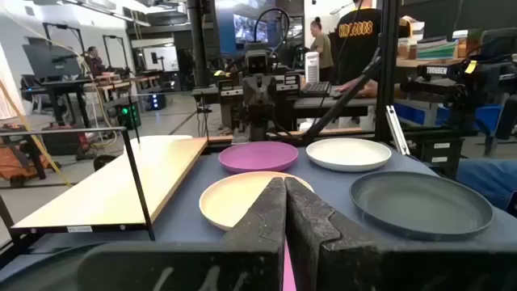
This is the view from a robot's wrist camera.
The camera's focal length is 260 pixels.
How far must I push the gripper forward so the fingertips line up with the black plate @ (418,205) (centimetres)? Roughly 27.8 centimetres
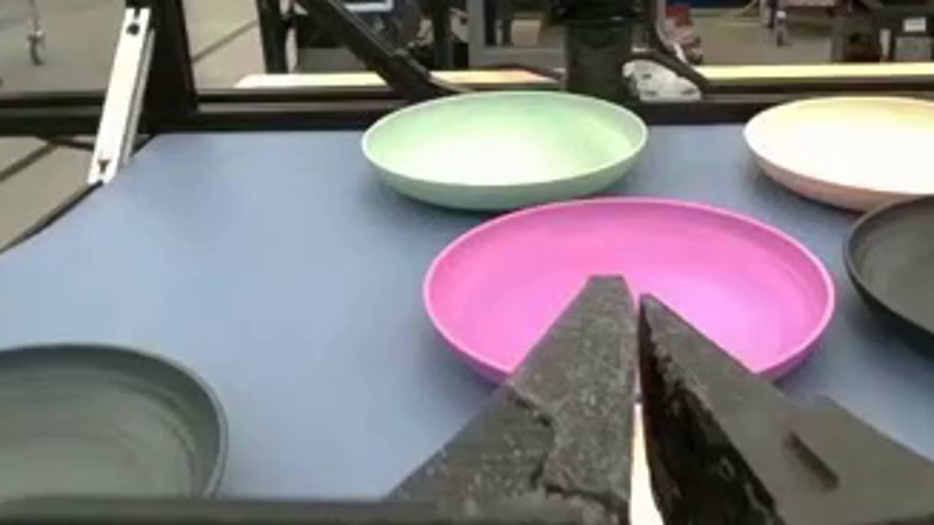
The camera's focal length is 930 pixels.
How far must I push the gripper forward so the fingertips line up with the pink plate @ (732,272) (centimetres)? Roughly 32.2 centimetres
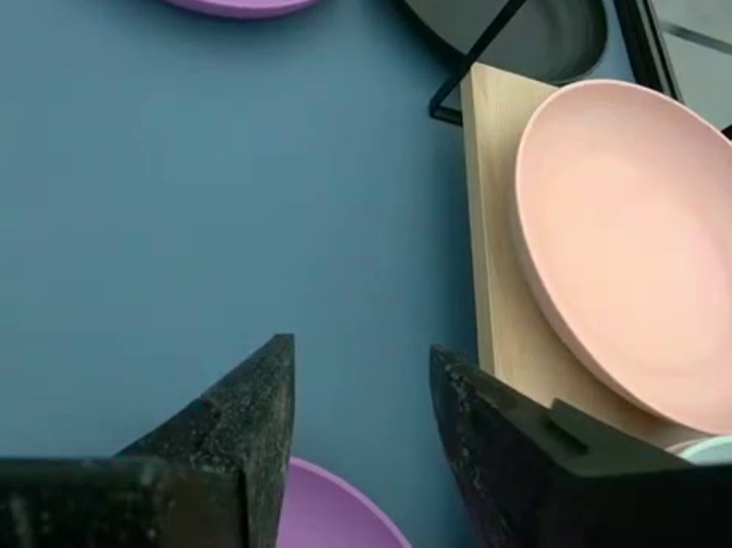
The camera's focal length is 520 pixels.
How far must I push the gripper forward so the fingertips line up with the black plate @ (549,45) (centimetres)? Roughly 31.7 centimetres
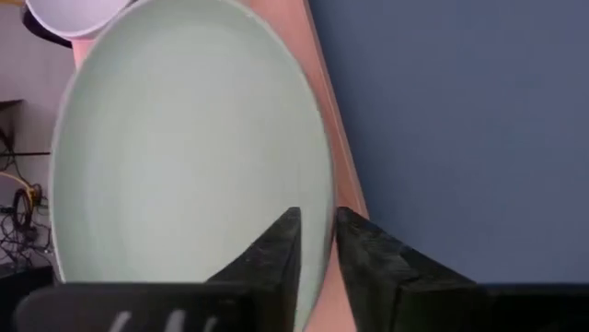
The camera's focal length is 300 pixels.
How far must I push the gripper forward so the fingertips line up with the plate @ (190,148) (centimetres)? Roughly 8.5 centimetres
